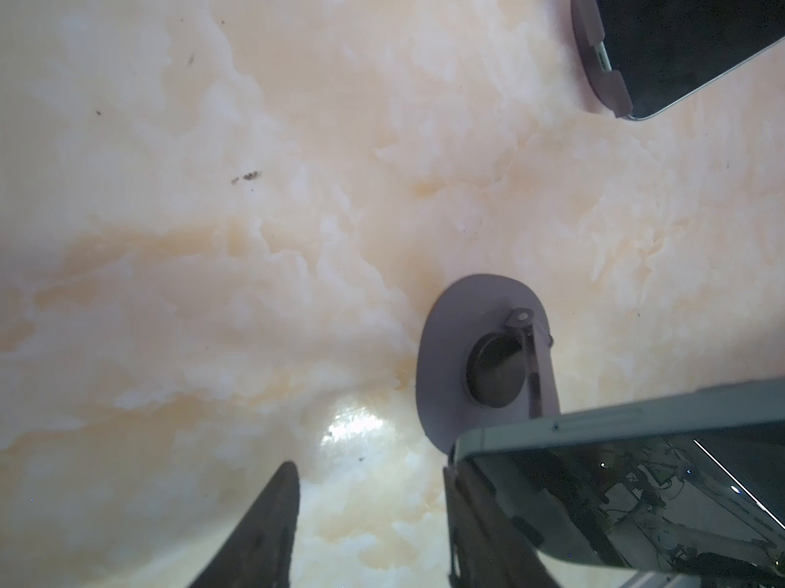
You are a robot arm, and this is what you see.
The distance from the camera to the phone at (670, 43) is 15.4 cm.
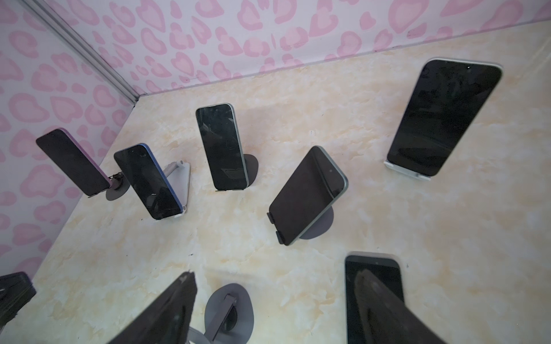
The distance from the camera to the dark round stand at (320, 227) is 32.1 cm.
